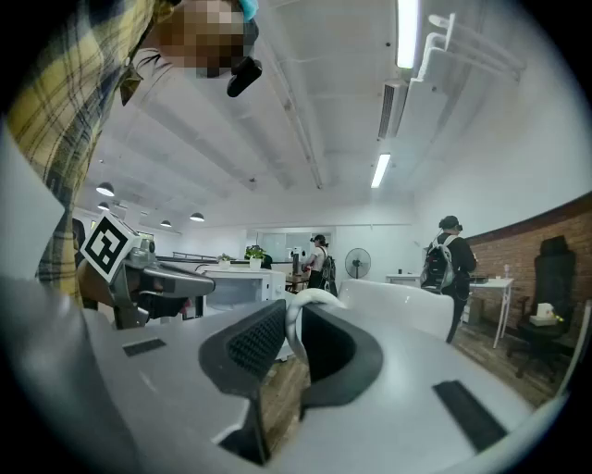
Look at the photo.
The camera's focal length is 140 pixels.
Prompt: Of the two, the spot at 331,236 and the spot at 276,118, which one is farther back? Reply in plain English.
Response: The spot at 331,236.

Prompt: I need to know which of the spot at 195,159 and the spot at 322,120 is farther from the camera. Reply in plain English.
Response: I'd go with the spot at 195,159.

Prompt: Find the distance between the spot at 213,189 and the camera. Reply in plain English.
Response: Estimated at 14.2 ft.

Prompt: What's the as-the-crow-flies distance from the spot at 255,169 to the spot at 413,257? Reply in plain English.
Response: It comes to 16.4 ft.

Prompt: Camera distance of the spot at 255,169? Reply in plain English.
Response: It's 12.2 ft away.

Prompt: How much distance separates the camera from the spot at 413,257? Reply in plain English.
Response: About 10.2 ft.

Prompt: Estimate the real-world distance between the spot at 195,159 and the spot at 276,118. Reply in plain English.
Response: ~8.4 ft

